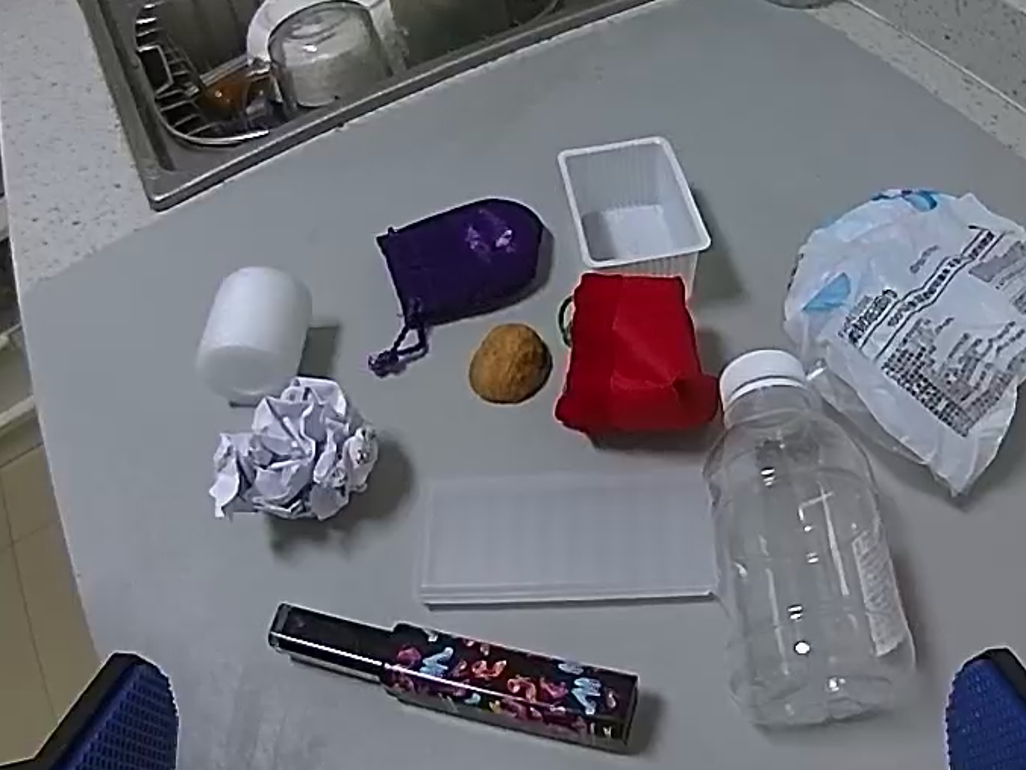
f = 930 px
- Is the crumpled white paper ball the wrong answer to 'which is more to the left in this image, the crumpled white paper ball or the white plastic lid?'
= no
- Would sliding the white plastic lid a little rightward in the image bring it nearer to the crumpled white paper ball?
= no
